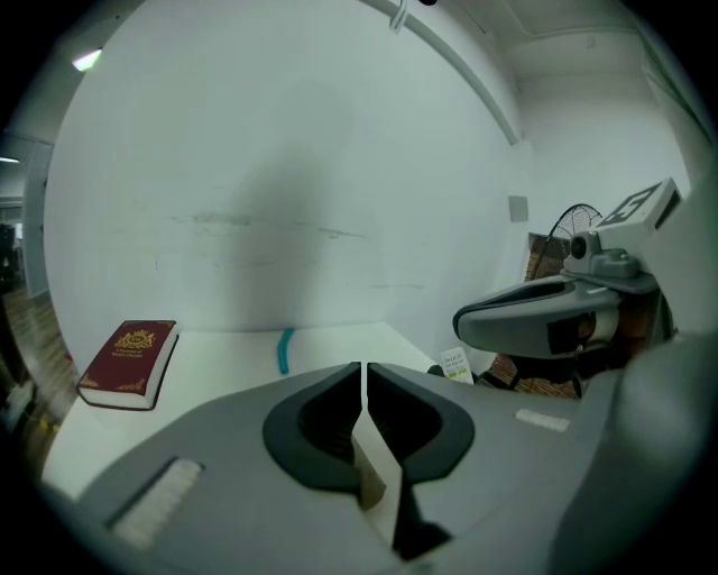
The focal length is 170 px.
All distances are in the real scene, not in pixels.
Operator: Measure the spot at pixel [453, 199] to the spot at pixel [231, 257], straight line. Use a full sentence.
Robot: The segment joining the spot at pixel [453, 199] and the spot at pixel [231, 257] has a length of 31.1 inches.
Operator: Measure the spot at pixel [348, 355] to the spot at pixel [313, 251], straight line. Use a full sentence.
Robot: The segment joining the spot at pixel [348, 355] and the spot at pixel [313, 251] has a length of 10.6 inches.
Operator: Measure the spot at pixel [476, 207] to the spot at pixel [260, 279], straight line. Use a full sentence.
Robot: The segment joining the spot at pixel [476, 207] and the spot at pixel [260, 279] has a length of 38.0 inches.
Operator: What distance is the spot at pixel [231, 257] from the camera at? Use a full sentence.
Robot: In camera coordinates, the spot at pixel [231, 257] has a depth of 12.5 inches.
